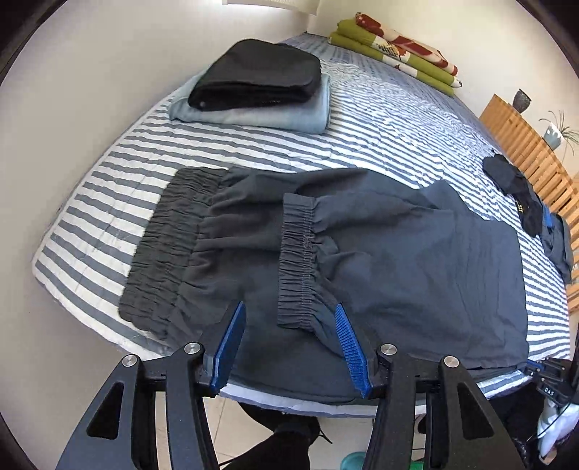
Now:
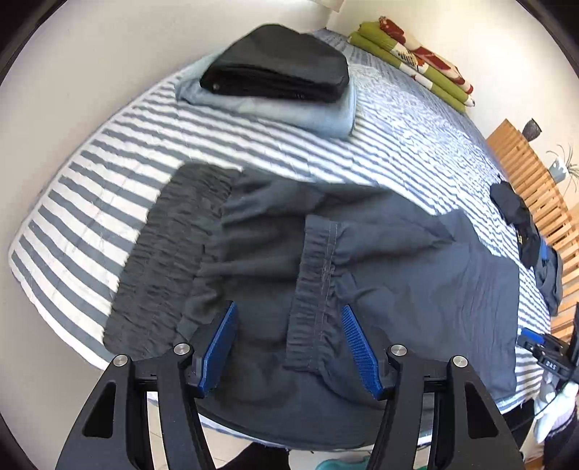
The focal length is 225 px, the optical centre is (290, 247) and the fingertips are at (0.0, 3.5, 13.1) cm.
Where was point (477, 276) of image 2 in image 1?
[468, 242]
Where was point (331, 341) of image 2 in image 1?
[321, 297]
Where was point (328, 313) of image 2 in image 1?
[313, 274]
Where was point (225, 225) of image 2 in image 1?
[214, 210]
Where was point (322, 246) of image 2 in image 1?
[299, 217]
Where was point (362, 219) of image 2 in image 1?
[337, 194]
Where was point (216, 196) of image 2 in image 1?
[207, 191]
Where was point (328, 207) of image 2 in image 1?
[303, 188]
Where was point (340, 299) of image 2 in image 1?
[322, 263]
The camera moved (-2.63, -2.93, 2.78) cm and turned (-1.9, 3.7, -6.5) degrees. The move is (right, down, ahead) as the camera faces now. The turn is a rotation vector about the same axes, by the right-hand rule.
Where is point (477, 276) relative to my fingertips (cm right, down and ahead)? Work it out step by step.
In image 1: (468, 242)
Lens distortion: too large to triangulate
Depth by eye ≈ 21.6 cm
Right of the camera ≈ 24.4 cm
Down from the camera ≈ 3.7 cm
Offset = (right, down, depth) − fingertips = (24.4, 3.7, 21.6) − (0.0, 3.5, 13.1) = (24.4, 0.2, 8.5) cm
Between the fingers? no
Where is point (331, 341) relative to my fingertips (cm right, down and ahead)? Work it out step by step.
In image 1: (321, 297)
Lens distortion: too large to triangulate
Depth by eye ≈ 14.7 cm
Right of the camera ≈ 2.9 cm
Down from the camera ≈ 6.6 cm
Offset = (right, down, depth) − fingertips = (2.9, 6.6, 14.7) − (0.0, 3.5, 13.1) = (2.9, 3.1, 1.6) cm
Between the fingers? no
